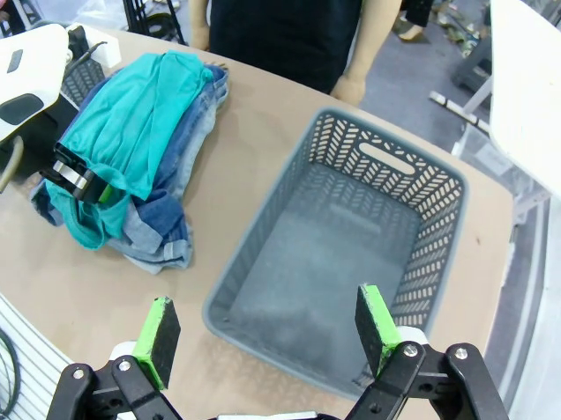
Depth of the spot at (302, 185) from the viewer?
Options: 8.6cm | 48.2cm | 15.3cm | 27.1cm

48.2cm

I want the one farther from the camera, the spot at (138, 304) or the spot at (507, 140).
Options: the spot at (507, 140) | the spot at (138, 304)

the spot at (507, 140)

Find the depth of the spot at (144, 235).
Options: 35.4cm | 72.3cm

35.4cm

